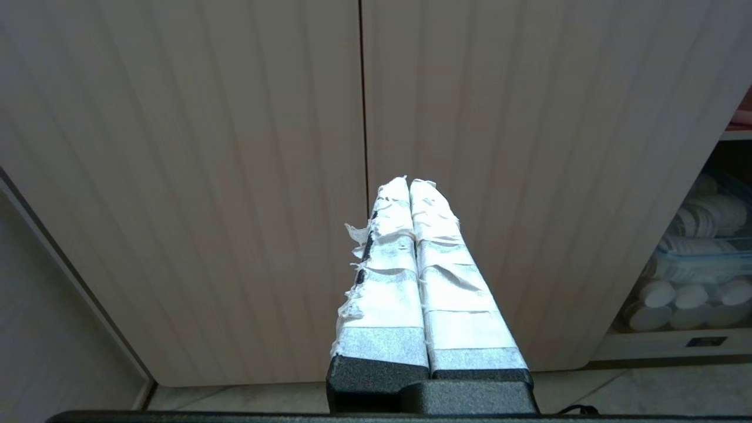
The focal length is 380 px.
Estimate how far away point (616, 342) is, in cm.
75.1
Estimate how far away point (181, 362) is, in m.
0.700
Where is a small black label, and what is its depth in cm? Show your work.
Pixel: (708, 341)
Opposite edges: (688, 342), (724, 341)
Size in pixels = √((724 − 688)² + (342 − 341)²) = 36 px
Real size ≈ 6.8 cm
Distance from the camera = focal length × real size ÷ size in pixels = 380 × 6.8 ÷ 36 = 71.8 cm
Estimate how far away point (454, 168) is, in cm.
45.6
